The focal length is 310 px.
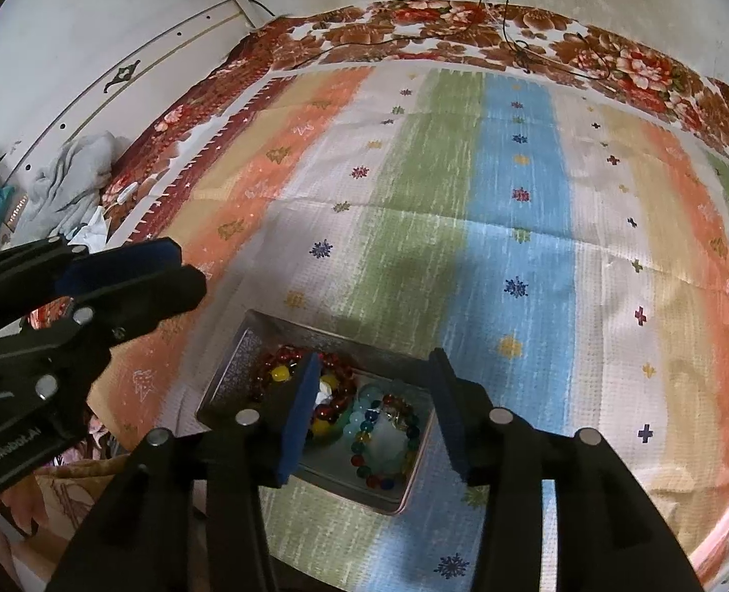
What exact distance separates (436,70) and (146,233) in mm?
594

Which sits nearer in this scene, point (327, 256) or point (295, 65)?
point (327, 256)

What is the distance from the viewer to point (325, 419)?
0.721 ft

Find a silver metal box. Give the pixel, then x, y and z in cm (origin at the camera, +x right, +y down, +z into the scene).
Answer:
(234, 365), at (-9.3, 5.1, 20.6)

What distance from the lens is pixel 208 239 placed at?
34.8cm

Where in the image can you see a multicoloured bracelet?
(406, 434)

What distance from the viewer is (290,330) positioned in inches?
8.52

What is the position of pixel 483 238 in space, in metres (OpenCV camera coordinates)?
(0.114, -0.055, 0.282)

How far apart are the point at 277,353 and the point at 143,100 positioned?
927 millimetres

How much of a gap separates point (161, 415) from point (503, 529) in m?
0.30

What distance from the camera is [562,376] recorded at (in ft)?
0.67

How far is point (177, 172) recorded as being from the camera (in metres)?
0.46

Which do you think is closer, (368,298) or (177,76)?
(368,298)

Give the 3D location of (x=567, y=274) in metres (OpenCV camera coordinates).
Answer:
(0.190, -0.019, 0.246)

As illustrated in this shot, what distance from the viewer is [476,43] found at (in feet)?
1.75

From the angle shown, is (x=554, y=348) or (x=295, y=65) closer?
(x=554, y=348)

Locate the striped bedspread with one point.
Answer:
(502, 219)

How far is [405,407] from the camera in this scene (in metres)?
0.22

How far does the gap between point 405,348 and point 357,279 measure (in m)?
0.08

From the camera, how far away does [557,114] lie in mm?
368
